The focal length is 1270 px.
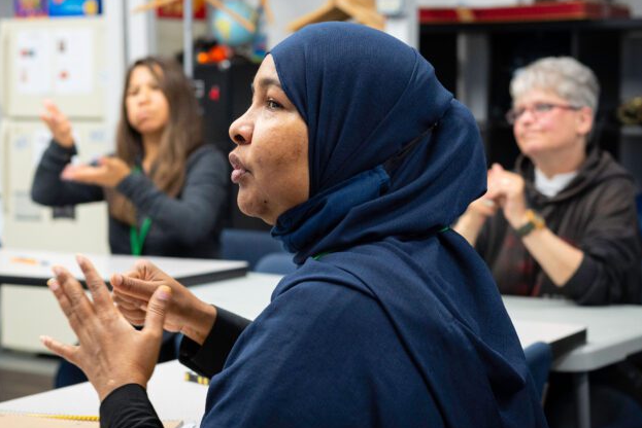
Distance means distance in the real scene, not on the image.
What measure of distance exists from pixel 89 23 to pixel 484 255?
313 cm

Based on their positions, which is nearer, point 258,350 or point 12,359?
point 258,350

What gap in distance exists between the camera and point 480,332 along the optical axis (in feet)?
5.08

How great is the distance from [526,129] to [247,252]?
107cm

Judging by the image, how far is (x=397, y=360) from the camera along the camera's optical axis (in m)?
1.40

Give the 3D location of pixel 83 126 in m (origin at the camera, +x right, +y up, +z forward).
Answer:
(-1.16, 0.43, 6.18)

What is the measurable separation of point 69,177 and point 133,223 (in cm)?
31

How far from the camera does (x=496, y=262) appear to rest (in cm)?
358

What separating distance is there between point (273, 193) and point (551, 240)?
1.86 meters

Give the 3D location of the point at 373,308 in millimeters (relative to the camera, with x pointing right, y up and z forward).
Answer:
(57, -103, 1401)

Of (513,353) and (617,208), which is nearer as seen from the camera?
(513,353)

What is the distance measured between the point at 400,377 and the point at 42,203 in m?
3.06

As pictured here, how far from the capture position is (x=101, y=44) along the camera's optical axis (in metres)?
6.08

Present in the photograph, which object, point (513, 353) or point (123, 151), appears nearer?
point (513, 353)

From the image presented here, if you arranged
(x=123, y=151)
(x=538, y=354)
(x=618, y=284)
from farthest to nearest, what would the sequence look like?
(x=123, y=151) > (x=618, y=284) > (x=538, y=354)

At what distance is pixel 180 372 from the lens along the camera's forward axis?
7.87 ft

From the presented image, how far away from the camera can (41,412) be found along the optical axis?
209 cm

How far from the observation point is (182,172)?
4.00m

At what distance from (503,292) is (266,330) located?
228cm

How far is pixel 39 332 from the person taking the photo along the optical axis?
6.40 metres

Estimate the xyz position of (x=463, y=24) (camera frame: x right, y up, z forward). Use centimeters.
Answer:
(62, 83, 555)

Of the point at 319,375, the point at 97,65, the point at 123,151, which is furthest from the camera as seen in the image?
the point at 97,65

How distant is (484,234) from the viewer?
3564 millimetres
